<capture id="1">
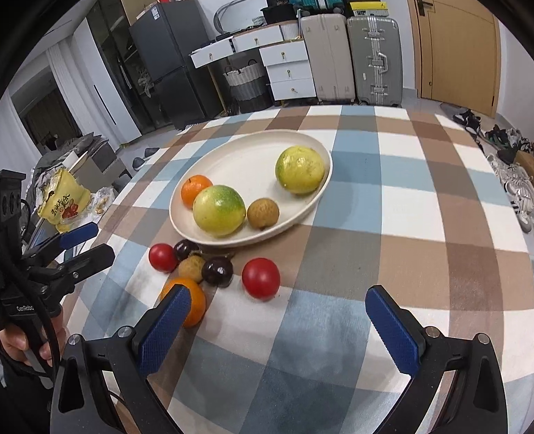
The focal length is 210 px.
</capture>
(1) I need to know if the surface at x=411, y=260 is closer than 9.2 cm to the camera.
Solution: No.
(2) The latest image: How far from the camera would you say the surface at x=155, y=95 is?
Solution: Close to 216.9 cm.
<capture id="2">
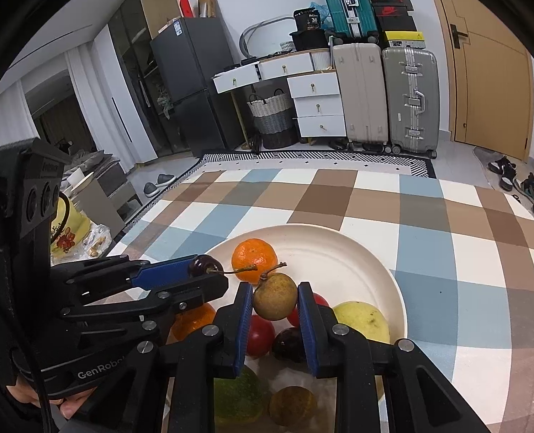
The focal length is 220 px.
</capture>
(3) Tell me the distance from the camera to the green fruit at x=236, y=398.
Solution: 9.8 cm from the camera.
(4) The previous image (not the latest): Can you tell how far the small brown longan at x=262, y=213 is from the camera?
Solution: Close to 21.7 cm.
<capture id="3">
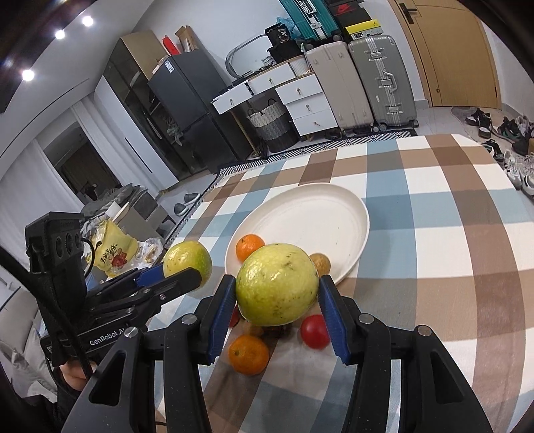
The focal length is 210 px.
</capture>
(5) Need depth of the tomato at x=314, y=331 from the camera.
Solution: The camera is 18.0 cm from the tomato at x=314, y=331.
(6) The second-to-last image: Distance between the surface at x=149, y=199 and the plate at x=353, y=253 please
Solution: Somewhere around 211.5 cm.
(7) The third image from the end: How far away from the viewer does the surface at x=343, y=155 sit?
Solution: Somewhere near 29.1 cm.
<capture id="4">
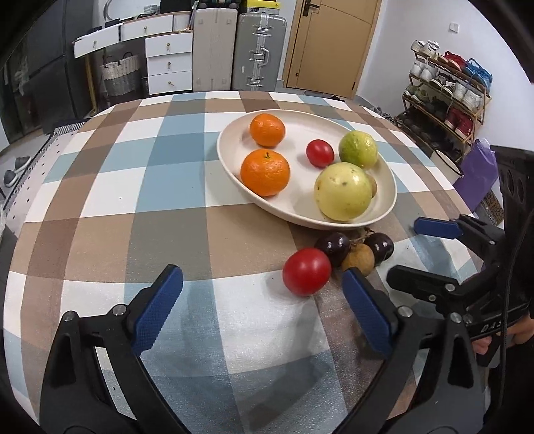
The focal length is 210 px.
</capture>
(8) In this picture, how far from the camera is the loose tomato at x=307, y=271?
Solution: Approximately 13.9 cm.
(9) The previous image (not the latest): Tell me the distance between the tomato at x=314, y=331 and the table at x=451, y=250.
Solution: They're about 18.9 cm apart.
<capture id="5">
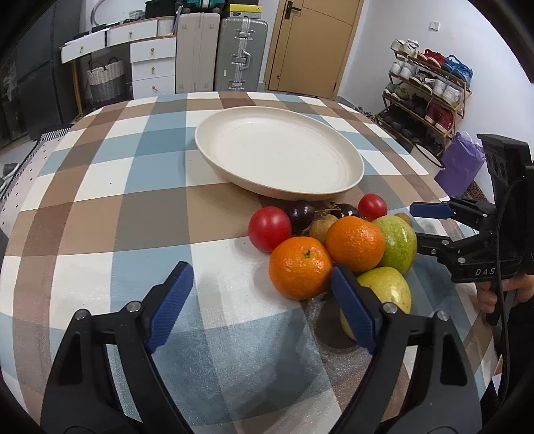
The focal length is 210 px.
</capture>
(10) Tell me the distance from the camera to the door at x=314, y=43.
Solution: 182.7 cm.
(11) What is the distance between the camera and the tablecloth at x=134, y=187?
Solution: I'd estimate 21.1 cm.
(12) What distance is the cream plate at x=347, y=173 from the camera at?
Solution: Around 26.9 cm.
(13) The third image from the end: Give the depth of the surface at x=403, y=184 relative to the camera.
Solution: About 28.9 cm from the camera.
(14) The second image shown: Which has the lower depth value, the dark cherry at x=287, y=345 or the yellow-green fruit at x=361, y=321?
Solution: That would be the yellow-green fruit.
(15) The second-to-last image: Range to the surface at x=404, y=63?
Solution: 141.3 cm or so.
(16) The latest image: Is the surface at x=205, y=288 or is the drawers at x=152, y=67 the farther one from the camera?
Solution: That's the drawers at x=152, y=67.
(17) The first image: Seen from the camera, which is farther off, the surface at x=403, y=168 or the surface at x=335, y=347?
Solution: The surface at x=403, y=168, it's more distant.
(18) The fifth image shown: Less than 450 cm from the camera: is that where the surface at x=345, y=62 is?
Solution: Yes.
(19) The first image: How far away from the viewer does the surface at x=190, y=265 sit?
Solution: 20.3 cm, roughly.
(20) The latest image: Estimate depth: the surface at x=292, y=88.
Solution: Maybe 228.2 cm.
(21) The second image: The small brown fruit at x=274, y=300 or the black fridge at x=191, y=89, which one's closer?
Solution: That's the small brown fruit.
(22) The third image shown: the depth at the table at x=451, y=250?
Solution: 18.0 cm.
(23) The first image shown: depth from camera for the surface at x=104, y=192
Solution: The camera is 71.5 cm from the surface at x=104, y=192.
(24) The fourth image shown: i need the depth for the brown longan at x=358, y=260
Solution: It's 15.4 cm away.
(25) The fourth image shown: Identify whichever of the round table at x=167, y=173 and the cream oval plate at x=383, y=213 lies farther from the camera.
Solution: The round table lies farther out.
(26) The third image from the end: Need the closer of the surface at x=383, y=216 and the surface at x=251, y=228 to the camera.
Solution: That would be the surface at x=383, y=216.
